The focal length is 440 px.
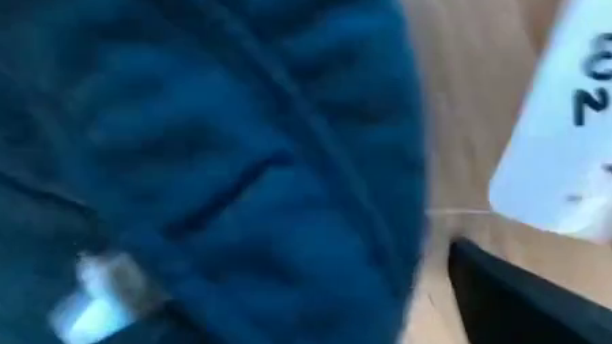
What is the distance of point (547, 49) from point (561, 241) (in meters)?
0.041

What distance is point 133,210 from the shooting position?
9.3 cm

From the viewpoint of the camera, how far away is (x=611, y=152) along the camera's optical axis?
0.084m

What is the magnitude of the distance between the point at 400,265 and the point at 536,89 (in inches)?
1.85

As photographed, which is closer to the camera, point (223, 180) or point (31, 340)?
point (223, 180)

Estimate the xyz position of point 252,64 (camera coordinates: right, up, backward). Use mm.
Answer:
(-11, 22, -93)

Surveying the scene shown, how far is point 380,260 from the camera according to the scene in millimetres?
96

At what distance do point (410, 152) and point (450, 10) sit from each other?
0.029 meters

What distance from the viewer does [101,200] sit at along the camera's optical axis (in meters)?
0.097

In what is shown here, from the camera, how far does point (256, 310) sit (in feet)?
0.279

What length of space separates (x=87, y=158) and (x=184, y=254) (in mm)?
32

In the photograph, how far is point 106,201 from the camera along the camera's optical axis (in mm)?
96

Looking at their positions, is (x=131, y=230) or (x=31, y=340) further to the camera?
(x=31, y=340)

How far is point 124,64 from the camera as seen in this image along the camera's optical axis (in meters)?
0.094

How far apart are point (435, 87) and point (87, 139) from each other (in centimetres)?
7.4

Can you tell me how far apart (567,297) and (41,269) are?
131 mm

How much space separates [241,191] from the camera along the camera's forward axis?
9.1 centimetres

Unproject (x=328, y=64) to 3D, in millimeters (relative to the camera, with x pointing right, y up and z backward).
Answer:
(5, 22, -92)

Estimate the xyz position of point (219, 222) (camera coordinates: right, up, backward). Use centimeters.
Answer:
(-1.7, -1.0, -9.0)

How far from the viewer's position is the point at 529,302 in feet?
0.236
